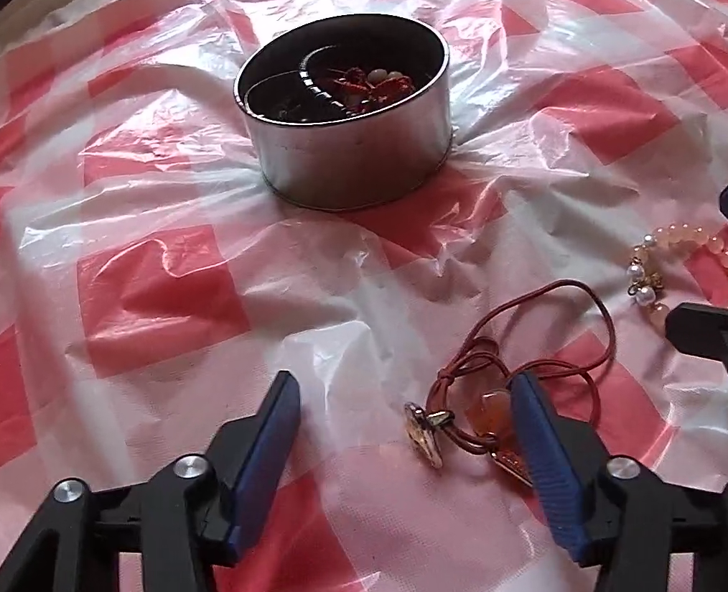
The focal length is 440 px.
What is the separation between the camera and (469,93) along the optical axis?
20.7 cm

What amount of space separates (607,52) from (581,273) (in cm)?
14.9

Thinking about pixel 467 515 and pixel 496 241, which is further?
pixel 496 241

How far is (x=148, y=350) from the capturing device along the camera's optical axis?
13.1 centimetres

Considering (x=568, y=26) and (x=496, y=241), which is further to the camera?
(x=568, y=26)

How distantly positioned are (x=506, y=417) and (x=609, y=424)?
3.4 cm

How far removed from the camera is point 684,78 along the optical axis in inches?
7.17

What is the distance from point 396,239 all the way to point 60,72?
0.379 meters

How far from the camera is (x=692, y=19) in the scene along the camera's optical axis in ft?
0.643

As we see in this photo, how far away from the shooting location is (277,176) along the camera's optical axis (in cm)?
18.4

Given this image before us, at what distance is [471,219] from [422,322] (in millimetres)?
46

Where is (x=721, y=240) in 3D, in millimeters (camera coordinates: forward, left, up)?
(143, -153, 22)

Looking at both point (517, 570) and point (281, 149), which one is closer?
point (517, 570)

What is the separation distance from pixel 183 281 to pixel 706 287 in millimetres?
199

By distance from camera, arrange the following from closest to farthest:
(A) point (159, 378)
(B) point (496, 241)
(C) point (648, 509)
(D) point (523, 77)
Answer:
(C) point (648, 509) → (A) point (159, 378) → (B) point (496, 241) → (D) point (523, 77)

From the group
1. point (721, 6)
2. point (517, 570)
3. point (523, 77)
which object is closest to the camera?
point (517, 570)

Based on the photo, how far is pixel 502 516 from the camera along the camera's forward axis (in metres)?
0.109

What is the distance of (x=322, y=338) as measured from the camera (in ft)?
0.462

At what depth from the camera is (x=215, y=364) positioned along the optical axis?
5.34 inches

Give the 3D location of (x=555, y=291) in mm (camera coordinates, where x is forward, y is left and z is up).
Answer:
(145, -67, 1)

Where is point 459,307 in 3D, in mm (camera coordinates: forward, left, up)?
(147, -32, -4)

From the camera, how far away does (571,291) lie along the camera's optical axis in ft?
0.475

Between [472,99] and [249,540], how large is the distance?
0.211 metres
